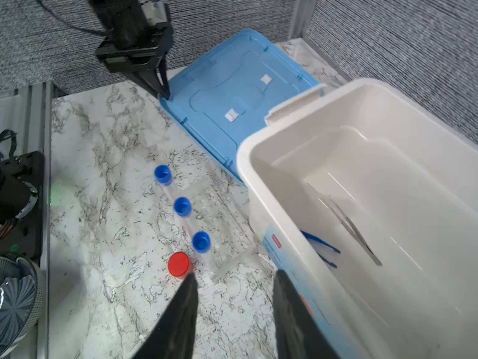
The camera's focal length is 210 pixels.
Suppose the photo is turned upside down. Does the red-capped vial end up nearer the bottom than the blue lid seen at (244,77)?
no
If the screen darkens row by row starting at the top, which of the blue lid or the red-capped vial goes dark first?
the blue lid
